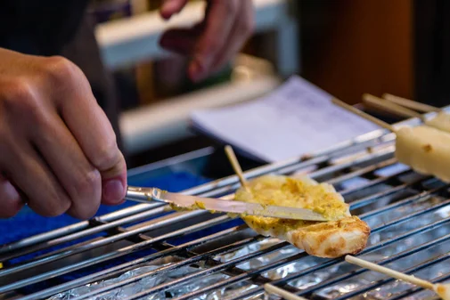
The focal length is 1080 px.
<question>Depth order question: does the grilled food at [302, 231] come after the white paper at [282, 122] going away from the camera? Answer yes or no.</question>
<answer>No</answer>
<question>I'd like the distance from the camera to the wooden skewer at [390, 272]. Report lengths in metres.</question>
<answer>Estimated at 0.671 metres.</answer>
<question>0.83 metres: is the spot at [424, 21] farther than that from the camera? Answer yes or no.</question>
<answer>Yes</answer>
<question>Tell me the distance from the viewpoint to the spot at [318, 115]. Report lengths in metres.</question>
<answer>Maybe 1.099 metres.</answer>
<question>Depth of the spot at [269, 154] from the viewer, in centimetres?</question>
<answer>100.1 centimetres.</answer>
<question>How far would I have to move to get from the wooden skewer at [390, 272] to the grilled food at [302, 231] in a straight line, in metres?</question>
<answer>Roughly 0.087 metres.</answer>
